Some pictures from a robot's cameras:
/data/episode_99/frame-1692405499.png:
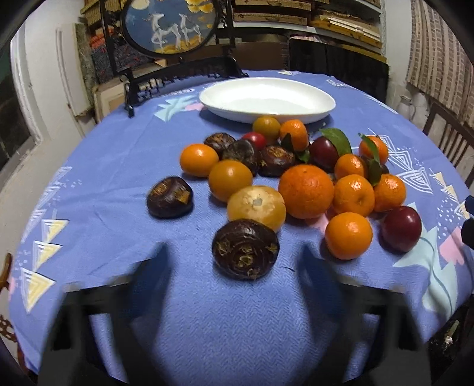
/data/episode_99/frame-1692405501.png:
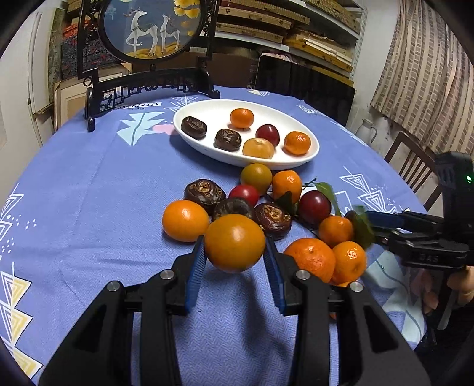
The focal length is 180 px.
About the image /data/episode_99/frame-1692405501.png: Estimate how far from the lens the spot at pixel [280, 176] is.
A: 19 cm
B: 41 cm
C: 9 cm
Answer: A
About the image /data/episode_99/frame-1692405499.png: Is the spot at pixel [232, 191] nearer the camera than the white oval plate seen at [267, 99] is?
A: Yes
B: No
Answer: A
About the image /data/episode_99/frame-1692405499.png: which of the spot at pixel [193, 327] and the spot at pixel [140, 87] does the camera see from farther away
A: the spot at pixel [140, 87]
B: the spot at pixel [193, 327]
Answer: A
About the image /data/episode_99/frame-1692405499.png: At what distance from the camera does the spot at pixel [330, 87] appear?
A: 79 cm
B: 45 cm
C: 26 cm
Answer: B
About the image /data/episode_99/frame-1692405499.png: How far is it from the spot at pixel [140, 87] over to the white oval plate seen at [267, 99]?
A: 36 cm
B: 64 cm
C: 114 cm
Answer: A
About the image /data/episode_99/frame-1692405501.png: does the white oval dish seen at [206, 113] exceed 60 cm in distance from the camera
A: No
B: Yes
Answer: A
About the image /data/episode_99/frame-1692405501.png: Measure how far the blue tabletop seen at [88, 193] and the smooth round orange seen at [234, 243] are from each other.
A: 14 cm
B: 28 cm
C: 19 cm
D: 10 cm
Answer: C
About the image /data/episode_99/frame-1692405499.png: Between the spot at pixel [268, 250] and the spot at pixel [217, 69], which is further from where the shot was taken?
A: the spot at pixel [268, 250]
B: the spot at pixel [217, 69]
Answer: B
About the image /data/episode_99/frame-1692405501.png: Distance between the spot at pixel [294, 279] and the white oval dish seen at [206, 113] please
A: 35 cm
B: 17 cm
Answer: A
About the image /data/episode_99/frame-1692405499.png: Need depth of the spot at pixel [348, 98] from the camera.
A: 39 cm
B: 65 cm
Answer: A
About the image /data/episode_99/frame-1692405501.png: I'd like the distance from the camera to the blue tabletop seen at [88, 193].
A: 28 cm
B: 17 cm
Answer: B
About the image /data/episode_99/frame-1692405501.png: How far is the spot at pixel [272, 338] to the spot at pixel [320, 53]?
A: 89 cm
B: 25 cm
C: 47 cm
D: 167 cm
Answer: D
